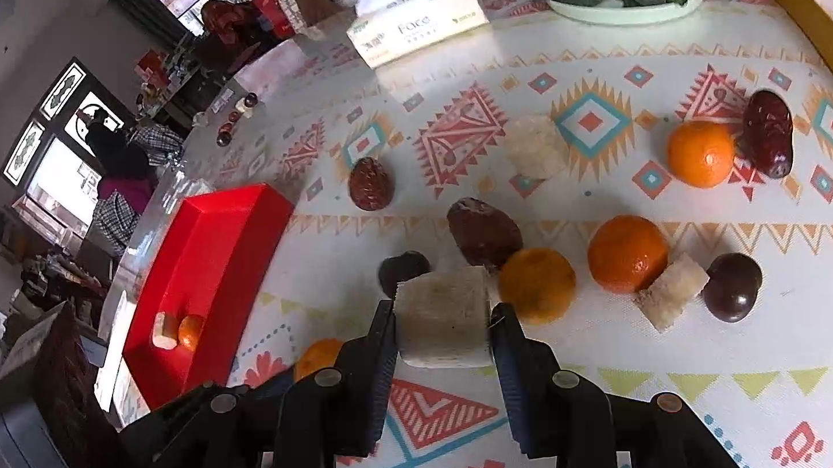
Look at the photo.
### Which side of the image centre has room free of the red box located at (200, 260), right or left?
right

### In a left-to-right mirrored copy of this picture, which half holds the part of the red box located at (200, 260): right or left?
right

